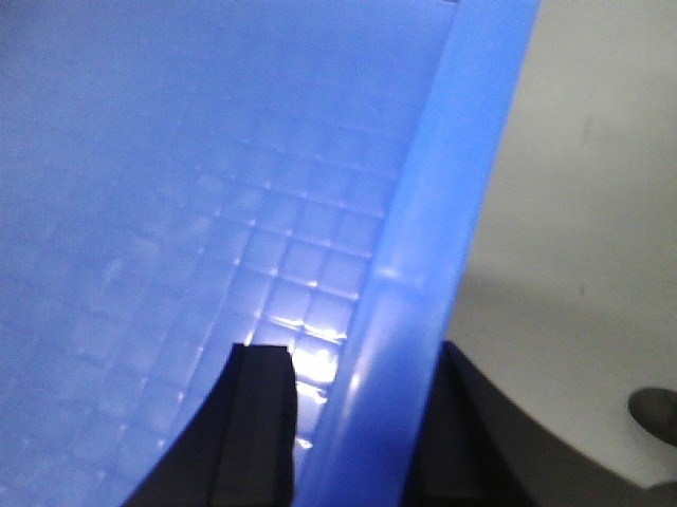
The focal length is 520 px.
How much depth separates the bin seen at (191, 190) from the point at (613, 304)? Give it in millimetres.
697 mm
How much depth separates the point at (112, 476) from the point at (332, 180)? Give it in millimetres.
42 mm
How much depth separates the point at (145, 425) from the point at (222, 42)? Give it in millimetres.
64 mm
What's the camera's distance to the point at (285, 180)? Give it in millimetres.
270 mm
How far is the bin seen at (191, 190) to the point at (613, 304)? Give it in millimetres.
921 mm
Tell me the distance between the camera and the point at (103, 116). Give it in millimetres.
292 mm
